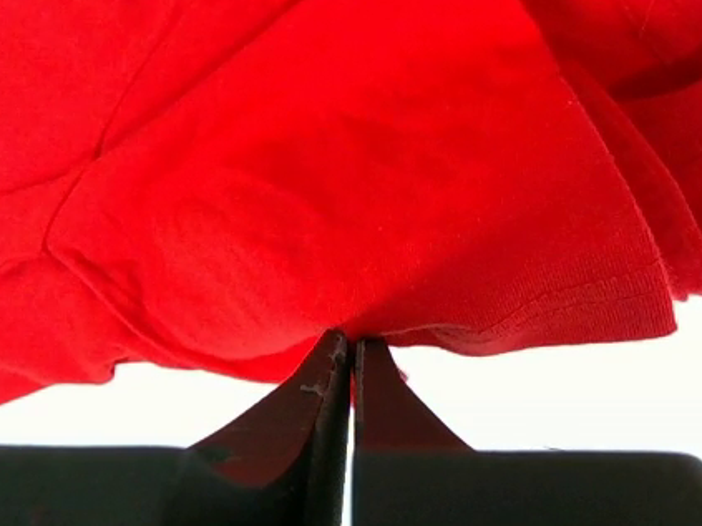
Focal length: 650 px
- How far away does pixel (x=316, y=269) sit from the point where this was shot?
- 20.2 cm.
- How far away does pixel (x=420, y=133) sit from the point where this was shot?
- 19.0 cm.
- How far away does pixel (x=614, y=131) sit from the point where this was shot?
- 17.0 cm.
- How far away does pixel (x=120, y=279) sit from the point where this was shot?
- 25.4 cm.
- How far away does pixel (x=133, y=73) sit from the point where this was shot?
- 23.6 cm.
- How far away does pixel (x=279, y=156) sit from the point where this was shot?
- 20.9 cm.
